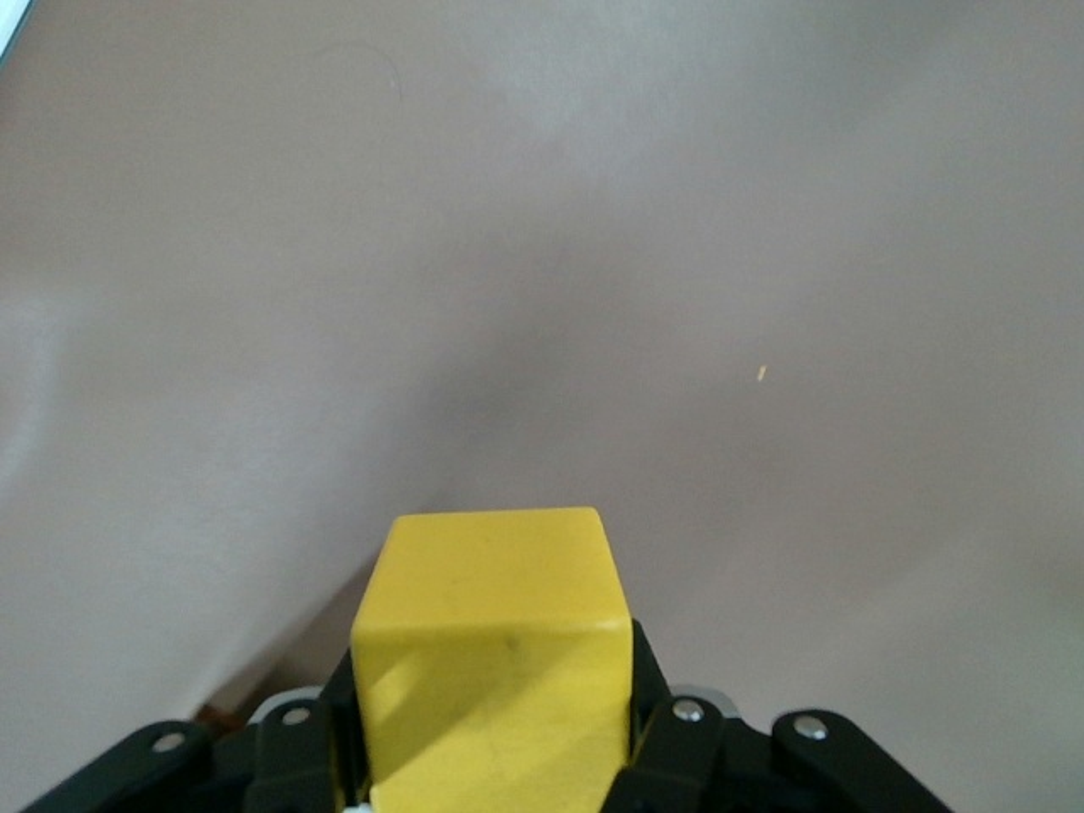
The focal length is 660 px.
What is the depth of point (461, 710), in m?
0.117
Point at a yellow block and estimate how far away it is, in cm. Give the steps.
Pixel: (492, 639)
Edge pixels: (353, 660), (630, 660)
Size in the image = 630 - 353 = 277 px
Physical size: about 5.0 cm
Depth = focal length * physical size / size in the image = 660 * 5.0 / 277 = 11.9 cm
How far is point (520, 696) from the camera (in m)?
0.117
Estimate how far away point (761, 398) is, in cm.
45.0
